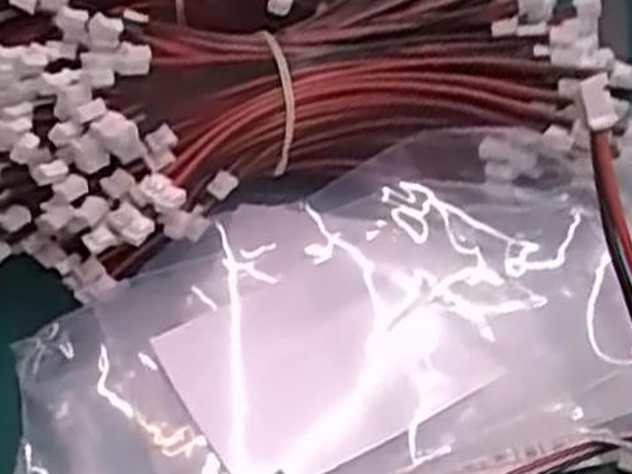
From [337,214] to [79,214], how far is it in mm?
67

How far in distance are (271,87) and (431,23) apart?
46mm

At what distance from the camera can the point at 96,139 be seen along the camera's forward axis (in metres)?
0.235

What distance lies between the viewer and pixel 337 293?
0.244 meters

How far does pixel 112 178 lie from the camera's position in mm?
240

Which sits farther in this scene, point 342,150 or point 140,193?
point 342,150

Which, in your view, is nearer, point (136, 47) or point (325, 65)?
point (136, 47)

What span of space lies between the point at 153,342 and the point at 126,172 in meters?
0.042

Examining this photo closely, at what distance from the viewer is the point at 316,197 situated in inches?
10.25

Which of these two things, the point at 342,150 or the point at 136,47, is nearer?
the point at 136,47

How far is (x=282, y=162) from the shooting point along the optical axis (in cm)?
27.5

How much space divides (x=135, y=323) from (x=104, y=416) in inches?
1.11

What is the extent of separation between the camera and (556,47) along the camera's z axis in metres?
0.258

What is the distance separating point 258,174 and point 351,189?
0.089 ft

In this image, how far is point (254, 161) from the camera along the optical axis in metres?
0.267

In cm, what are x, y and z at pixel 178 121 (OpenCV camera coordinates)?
(-3.4, -2.9, 24.6)

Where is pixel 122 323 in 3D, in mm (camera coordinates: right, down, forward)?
(-48, 21, 245)

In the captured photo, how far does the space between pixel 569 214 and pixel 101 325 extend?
0.384ft

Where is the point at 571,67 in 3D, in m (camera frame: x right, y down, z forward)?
(0.063, -0.042, 0.256)

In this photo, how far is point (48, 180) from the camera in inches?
9.33

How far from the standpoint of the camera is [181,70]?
250 mm
